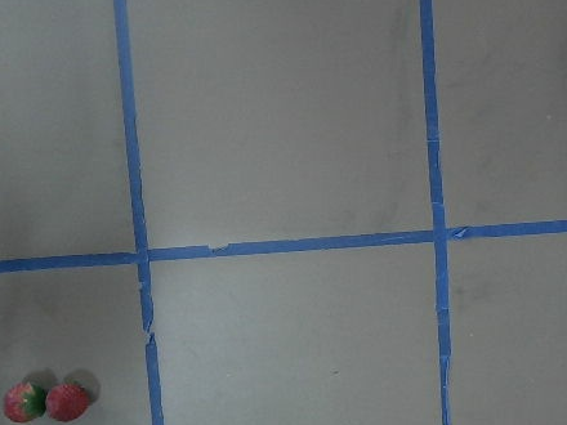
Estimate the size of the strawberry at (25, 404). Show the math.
Real span ≈ 3.0 cm
Edge pixels: (25, 383), (25, 421)
Apparent span = 421 - 383 = 38 px
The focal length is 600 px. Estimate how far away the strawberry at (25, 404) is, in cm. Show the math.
Distance = focal length * real span / apparent span = 600 * 3.0 / 38 = 47.4 cm
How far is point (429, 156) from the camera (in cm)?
48.6
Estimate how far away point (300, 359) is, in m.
0.499
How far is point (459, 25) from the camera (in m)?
0.477
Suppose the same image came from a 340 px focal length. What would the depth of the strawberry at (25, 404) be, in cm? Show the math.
Distance = focal length * real span / apparent span = 340 * 3.0 / 38 = 26.8 cm
